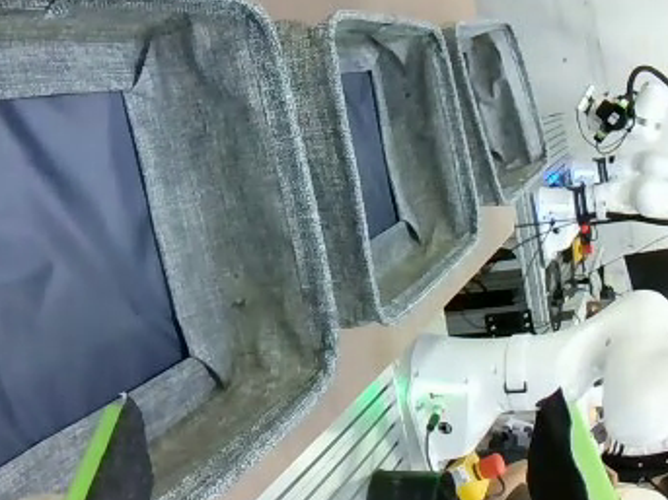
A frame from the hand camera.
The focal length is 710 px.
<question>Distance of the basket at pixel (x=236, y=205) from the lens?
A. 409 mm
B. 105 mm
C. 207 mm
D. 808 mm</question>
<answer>A. 409 mm</answer>
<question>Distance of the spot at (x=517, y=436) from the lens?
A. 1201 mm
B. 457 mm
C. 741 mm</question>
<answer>A. 1201 mm</answer>
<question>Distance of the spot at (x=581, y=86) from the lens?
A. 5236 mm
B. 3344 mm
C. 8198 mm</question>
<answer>B. 3344 mm</answer>
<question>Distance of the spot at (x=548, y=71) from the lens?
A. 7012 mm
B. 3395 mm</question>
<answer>B. 3395 mm</answer>
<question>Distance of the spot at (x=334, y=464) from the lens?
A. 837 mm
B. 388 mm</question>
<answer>A. 837 mm</answer>
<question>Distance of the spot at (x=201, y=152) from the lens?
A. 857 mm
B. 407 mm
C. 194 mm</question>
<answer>B. 407 mm</answer>
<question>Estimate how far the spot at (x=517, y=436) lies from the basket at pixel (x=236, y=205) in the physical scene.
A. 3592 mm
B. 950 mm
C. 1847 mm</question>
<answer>B. 950 mm</answer>
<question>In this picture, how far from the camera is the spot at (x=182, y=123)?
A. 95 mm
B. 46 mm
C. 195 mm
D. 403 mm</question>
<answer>D. 403 mm</answer>
